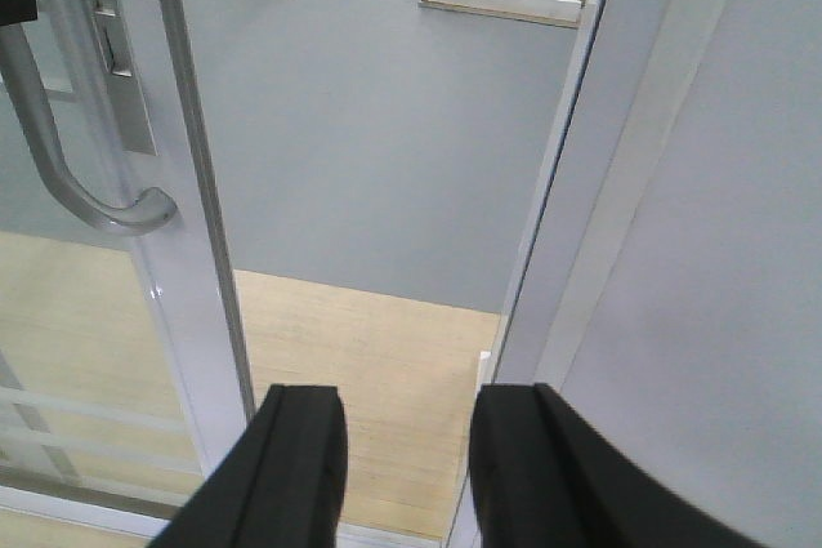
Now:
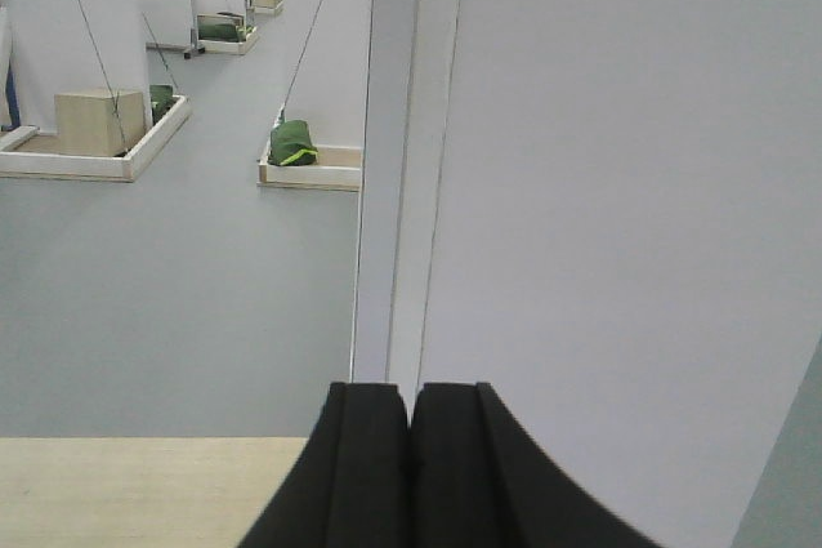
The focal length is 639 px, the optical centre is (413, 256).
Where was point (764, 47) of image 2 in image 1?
out of view
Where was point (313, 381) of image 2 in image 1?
[453, 245]
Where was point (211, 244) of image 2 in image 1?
[368, 75]
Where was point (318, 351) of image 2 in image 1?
[461, 213]
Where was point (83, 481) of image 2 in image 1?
[247, 313]
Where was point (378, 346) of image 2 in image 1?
[531, 348]
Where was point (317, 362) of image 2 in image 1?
[459, 225]
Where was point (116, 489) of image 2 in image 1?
[274, 325]
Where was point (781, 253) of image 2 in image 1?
out of view
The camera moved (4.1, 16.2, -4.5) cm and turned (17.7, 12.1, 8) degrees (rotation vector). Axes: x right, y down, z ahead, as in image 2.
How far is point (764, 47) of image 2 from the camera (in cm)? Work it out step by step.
Match in image 1: out of view, so can't triangulate
Estimated depth ≈ 49.4 cm
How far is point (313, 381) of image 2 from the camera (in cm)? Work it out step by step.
Match in image 1: (453, 245)
Lens distortion: small
Without the rotation = (453, 245) rotated by (-17.7, -12.1, -8) degrees = (328, 453)
Shift in y = 453 − 381 = 72 px
Pixels from centre = 453 − 256 = 197 px
Depth = (focal length × move down − pixels from centre × move ahead) / shift = (639 × 16.2 − 197 × (-4.5)) / 72 = (10351.8 − (-886.5)) / 72 = 11238.3 / 72 = 156.1 cm
